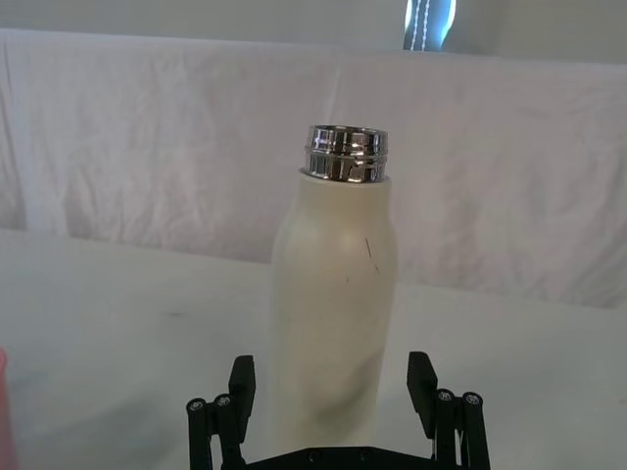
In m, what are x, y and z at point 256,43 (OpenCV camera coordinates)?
(-0.086, -0.280, 0.543)

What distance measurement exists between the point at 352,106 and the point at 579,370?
416mm

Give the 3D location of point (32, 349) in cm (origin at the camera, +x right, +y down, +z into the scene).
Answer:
(-26.9, 10.2, 36.2)

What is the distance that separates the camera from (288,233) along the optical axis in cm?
19.6

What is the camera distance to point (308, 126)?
0.558m

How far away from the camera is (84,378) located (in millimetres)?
330

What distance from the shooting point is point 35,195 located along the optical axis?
67.8 cm

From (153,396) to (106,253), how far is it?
1.115ft

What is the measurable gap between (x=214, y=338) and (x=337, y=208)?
0.275 m

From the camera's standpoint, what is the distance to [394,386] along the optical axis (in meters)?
0.348

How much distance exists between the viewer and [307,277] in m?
0.184

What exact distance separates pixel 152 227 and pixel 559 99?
0.643 metres

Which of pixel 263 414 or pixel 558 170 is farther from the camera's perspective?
pixel 558 170

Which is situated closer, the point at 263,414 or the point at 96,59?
the point at 263,414

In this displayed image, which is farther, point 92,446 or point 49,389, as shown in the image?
point 49,389

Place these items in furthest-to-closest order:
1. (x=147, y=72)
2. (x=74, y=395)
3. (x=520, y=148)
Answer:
1. (x=147, y=72)
2. (x=520, y=148)
3. (x=74, y=395)

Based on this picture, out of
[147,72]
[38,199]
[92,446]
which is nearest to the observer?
[92,446]

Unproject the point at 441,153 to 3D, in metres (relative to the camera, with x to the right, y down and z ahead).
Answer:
(0.175, -0.124, 0.542)

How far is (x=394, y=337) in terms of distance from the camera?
42.3 cm

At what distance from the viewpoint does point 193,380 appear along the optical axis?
1.107ft

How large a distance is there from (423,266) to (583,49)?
1.683ft

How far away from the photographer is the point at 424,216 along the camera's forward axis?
573 millimetres

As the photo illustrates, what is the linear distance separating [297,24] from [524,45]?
0.431m
